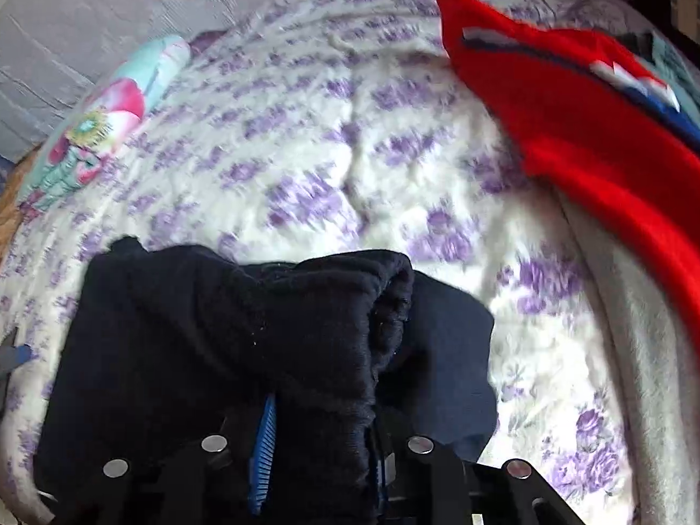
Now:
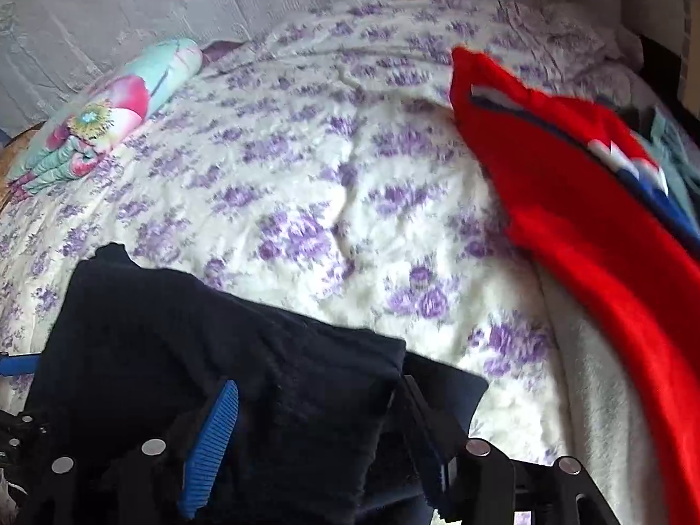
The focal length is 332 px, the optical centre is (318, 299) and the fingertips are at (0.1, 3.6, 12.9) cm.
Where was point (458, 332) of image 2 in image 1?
[485, 273]
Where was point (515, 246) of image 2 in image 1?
[532, 179]
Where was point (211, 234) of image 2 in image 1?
[220, 211]
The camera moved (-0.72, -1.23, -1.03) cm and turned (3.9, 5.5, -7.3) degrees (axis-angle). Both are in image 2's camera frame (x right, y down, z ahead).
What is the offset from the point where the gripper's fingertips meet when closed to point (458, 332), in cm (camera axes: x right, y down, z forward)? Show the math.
Same point in image 1: (485, 273)
Lens distortion: too large to triangulate
Estimated depth ≈ 18.9 cm
Right of the camera ≈ 8.5 cm
Down from the camera ≈ 2.0 cm
From the fingertips = (right, down, depth) − fingertips = (8.5, 2.0, 18.9) − (0.1, 3.6, 12.9) = (8.4, -1.6, 6.0) cm
Between the fingers? no
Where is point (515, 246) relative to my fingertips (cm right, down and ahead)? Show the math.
Same point in image 1: (532, 179)
Lens distortion: too large to triangulate
Estimated depth ≈ 21.3 cm
Right of the camera ≈ 14.6 cm
Down from the camera ≈ -3.9 cm
From the fingertips = (right, down, depth) − fingertips = (14.6, -3.9, 21.3) − (0.1, 3.6, 12.9) = (14.5, -7.5, 8.4) cm
Between the fingers? no
